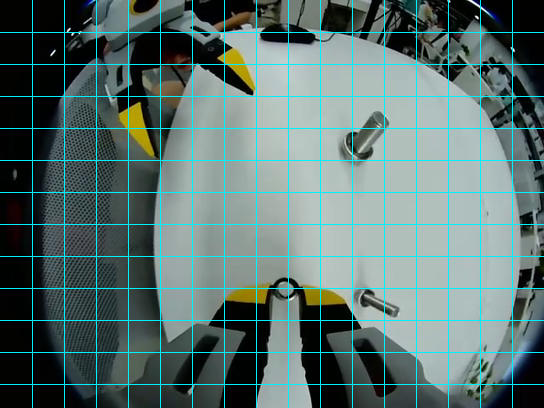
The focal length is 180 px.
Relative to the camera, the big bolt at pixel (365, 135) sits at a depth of 146 mm.
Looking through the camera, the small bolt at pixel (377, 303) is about 125 mm away.
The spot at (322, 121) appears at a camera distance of 200 mm.
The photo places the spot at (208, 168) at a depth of 183 mm.
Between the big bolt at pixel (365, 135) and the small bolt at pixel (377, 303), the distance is 153 mm.
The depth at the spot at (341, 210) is 176 mm.
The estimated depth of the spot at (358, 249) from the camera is 167 mm.
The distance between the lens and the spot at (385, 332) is 145 mm.
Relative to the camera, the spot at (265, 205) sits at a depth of 175 mm.
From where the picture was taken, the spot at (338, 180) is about 183 mm away.
